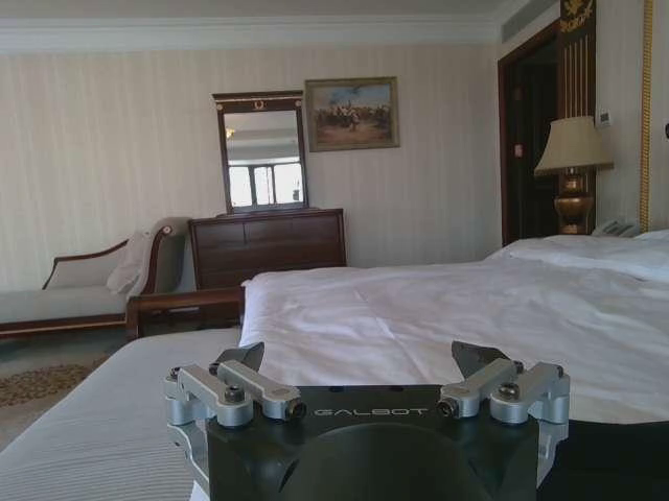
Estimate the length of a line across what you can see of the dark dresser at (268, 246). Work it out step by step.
Actual span ≈ 113.5 cm
Endpoints: (193, 254), (344, 240)
Span in pixels = √((344 − 193)² + (254 − 240)²) = 152 px
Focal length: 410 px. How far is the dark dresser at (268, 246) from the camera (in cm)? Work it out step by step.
Distance from the camera = focal length × actual span ÷ span in pixels = 410 × 113.5 ÷ 152 = 306.2 cm
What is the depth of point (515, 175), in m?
3.649
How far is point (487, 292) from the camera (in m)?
1.094
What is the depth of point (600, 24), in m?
2.520
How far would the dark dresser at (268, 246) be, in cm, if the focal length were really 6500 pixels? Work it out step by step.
Distance from the camera = focal length × actual span ÷ span in pixels = 6500 × 113.5 ÷ 152 = 4853.6 cm
